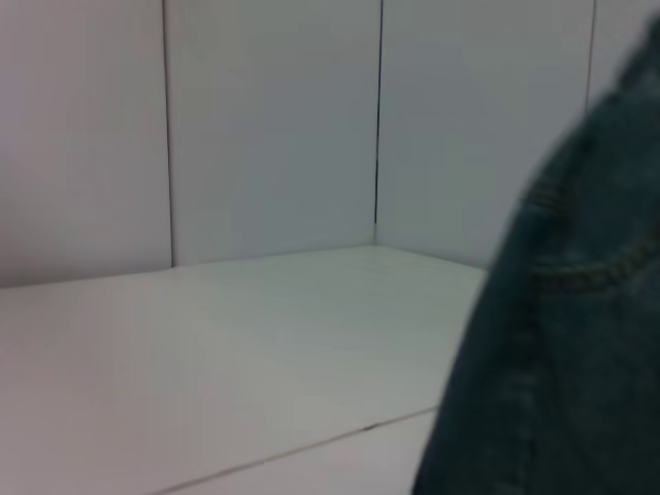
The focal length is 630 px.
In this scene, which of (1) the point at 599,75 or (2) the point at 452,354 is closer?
(2) the point at 452,354

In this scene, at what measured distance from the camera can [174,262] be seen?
36.52 inches

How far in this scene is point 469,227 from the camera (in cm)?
96.0

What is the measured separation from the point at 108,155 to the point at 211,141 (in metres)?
0.15

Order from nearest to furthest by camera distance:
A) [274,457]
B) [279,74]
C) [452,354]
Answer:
[274,457] → [452,354] → [279,74]

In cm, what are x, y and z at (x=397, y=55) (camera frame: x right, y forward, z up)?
(12.2, 103.3, 32.1)

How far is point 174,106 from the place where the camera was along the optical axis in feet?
2.88

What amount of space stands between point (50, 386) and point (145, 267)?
0.42 m

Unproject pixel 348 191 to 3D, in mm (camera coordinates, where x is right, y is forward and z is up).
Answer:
(43, 1076, 103)

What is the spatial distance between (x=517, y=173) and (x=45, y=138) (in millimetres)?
625

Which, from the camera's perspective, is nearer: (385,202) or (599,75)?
(599,75)

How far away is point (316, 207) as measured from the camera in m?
1.05

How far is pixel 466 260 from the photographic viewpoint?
0.97 m

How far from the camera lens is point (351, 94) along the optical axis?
1.04 meters

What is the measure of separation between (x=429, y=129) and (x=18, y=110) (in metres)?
0.59

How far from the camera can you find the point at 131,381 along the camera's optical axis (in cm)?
50.5

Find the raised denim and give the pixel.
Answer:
(567, 352)

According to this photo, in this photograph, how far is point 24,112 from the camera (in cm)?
76.6
